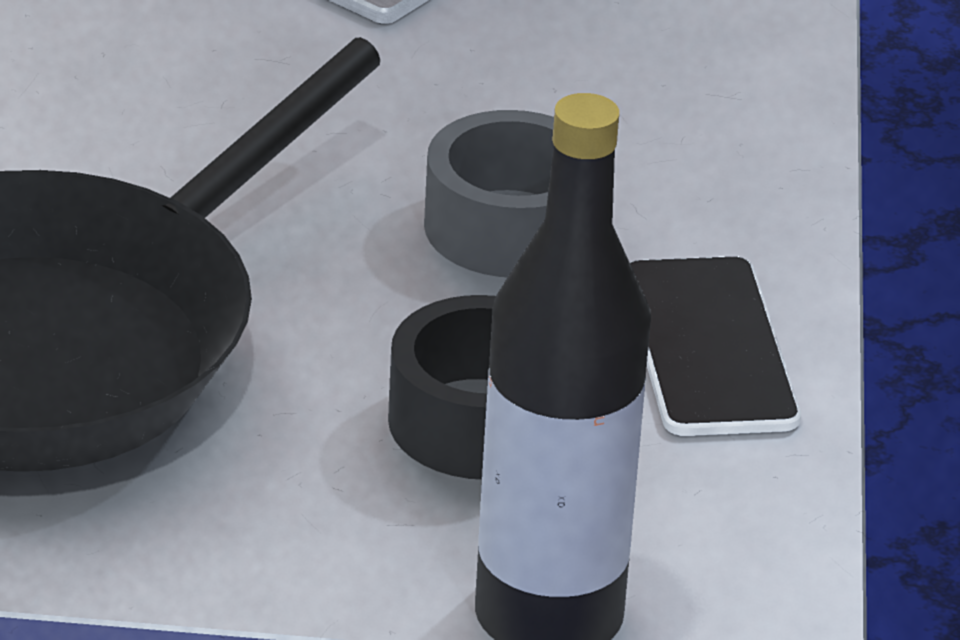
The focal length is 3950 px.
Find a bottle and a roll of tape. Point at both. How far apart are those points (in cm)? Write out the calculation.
Bottle: at (564, 405), depth: about 187.6 cm
Roll of tape: at (480, 169), depth: about 228.8 cm
Gap in the image plane: about 13.4 cm
Depth gap = 228.8 - 187.6 = 41.2 cm
Distance = sqrt(gap in the image plane^2 + depth gap^2) = sqrt(13.4^2 + 41.2^2) = 43.3 cm
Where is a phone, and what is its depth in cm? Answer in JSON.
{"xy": [714, 348], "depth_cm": 217.2}
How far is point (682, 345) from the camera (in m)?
2.173
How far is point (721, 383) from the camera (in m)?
2.146
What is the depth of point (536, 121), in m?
2.275
